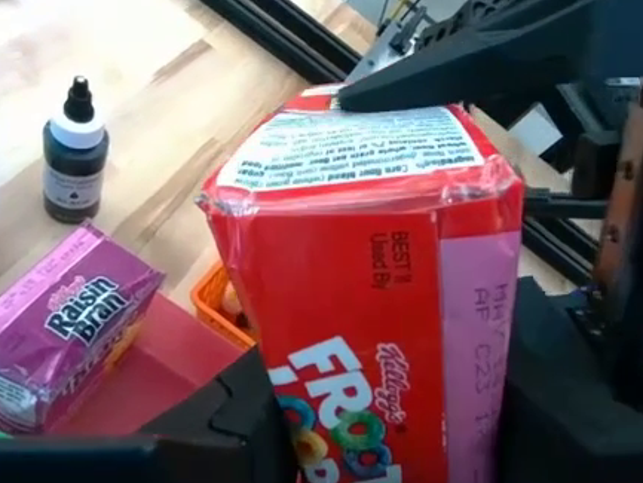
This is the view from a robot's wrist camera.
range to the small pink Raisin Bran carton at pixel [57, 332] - 182 millimetres
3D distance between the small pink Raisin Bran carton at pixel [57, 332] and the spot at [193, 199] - 218 millimetres
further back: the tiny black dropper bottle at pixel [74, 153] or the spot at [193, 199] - the spot at [193, 199]
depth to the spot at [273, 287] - 63 millimetres
